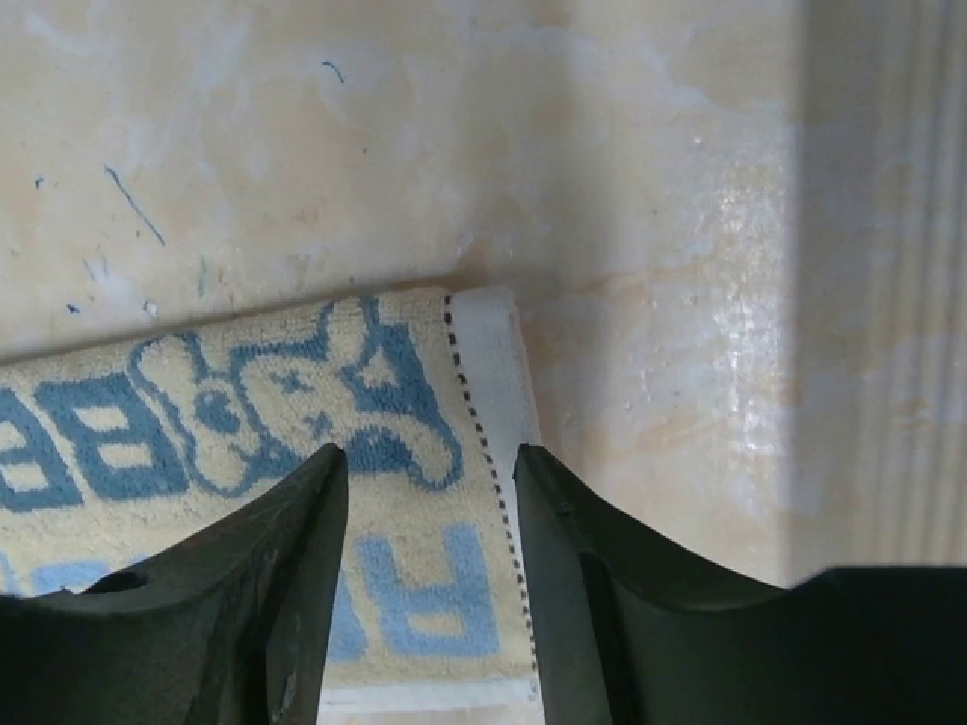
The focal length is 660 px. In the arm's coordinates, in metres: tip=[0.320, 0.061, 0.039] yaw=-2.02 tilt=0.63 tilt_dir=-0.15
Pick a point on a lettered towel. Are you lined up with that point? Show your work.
Lettered towel: at (21, 475)
Where the gripper would land if lowered straight down: (457, 420)
Error right in the picture ~ -0.141 m
Error up in the picture ~ -0.029 m
Picture right, in the arm's axes = (cos(yaw), sin(yaw)) = (cos(-2.02), sin(-2.02)) = (-0.434, -0.901)
Picture up, in the arm's axes = (-sin(yaw), cos(yaw)) = (0.901, -0.434)
Move = error right * picture right + error up * picture up = -0.141 * (-0.434, -0.901) + (-0.029) * (0.901, -0.434) = (0.035, 0.140) m
Goal = tip + move = (0.320, 0.061) + (0.035, 0.140) = (0.355, 0.201) m
Length of the move = sqrt(0.035**2 + 0.140**2) = 0.144 m
Lined up (within 0.02 m)? 0.144 >= 0.02, so no
